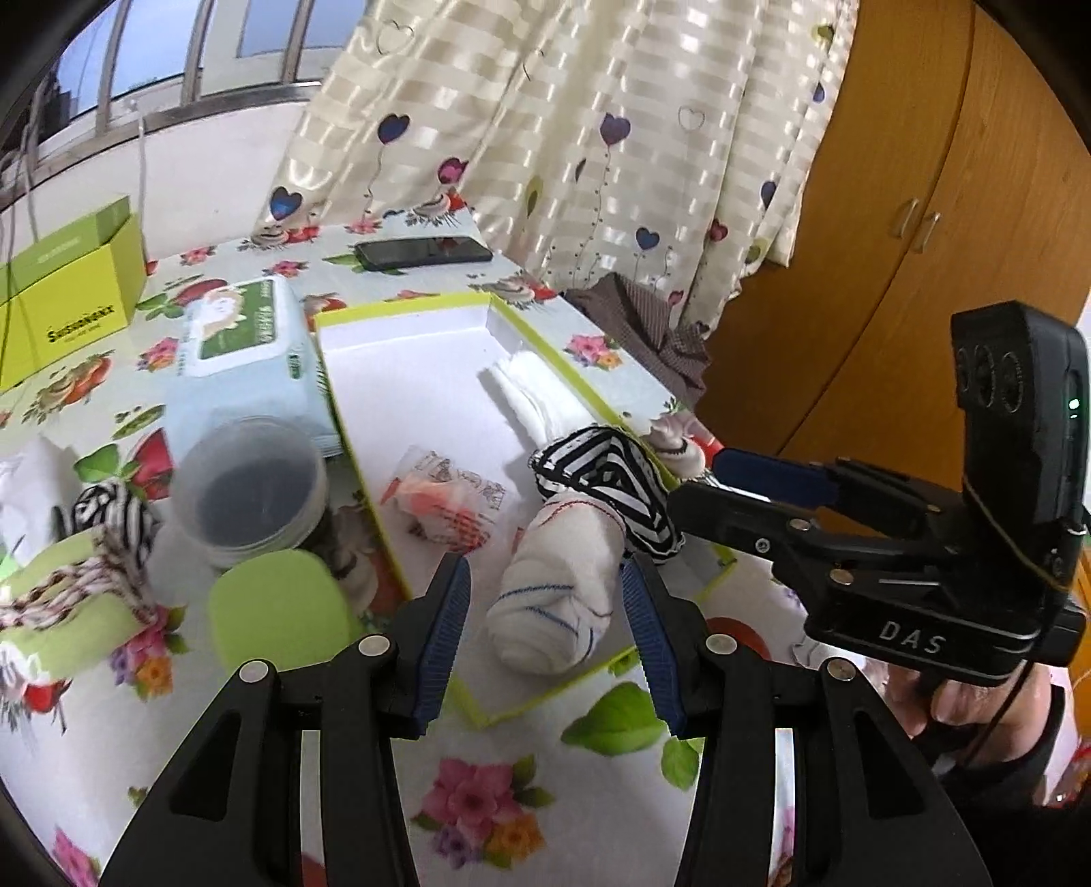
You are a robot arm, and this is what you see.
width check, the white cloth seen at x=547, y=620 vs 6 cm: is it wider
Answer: no
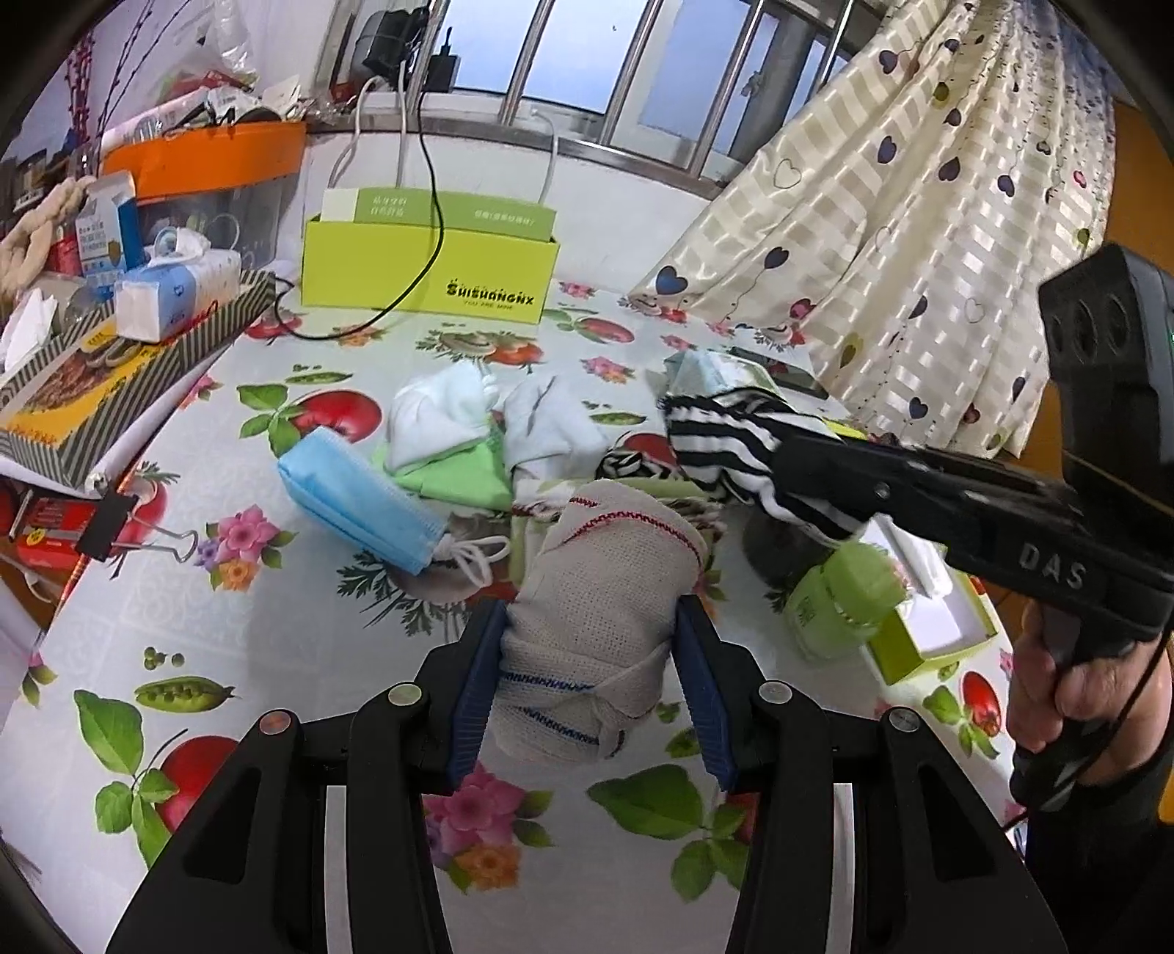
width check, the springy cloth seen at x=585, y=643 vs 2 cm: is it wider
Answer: yes
